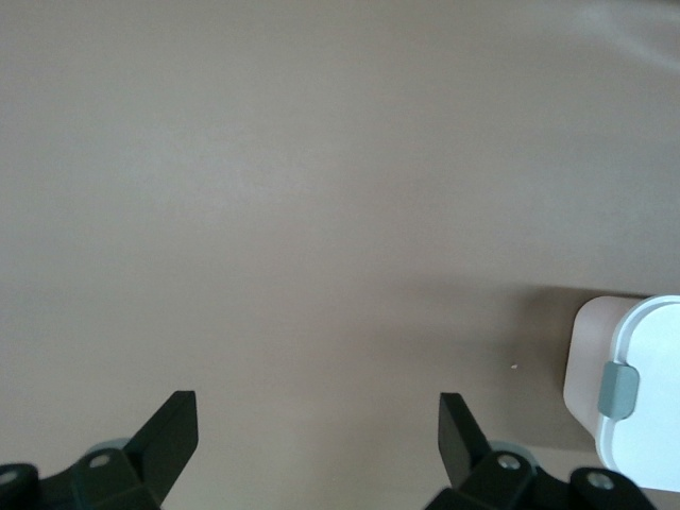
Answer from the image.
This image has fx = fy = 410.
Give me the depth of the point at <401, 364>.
Roughly 25.1 in
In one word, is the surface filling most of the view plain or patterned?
Plain
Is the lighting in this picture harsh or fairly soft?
Fairly soft
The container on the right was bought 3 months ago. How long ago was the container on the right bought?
3 months ago
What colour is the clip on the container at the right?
The clip is a muted grey-blue.
